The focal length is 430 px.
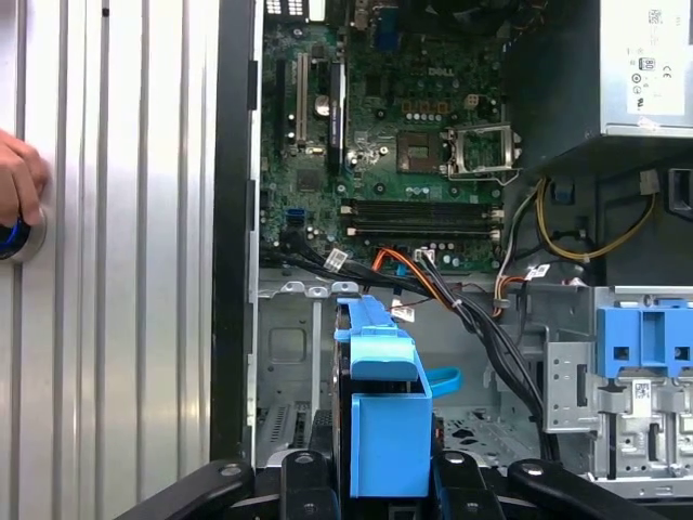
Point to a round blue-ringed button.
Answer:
(10, 237)

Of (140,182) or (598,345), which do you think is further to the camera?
(140,182)

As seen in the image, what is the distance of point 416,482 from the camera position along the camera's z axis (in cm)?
10.6

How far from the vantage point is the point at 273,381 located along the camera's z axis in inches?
16.81

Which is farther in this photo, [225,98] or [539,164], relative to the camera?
[539,164]

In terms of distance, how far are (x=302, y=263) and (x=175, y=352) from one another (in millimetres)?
170

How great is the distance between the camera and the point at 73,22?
1.410 feet

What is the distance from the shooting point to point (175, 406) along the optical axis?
1.396 ft

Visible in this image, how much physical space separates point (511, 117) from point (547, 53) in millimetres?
71

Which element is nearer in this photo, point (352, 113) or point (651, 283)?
point (651, 283)

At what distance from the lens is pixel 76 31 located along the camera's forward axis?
1.410ft

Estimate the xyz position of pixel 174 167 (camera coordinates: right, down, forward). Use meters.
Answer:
(-0.170, -0.099, 0.432)

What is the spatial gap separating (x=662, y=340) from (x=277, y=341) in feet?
1.03

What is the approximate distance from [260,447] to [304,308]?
5.96 inches

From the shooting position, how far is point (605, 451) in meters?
0.29

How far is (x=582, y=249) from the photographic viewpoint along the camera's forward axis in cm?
44.4

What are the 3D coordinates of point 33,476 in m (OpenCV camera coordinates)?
(-0.302, 0.205, 0.413)

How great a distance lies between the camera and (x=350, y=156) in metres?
0.42
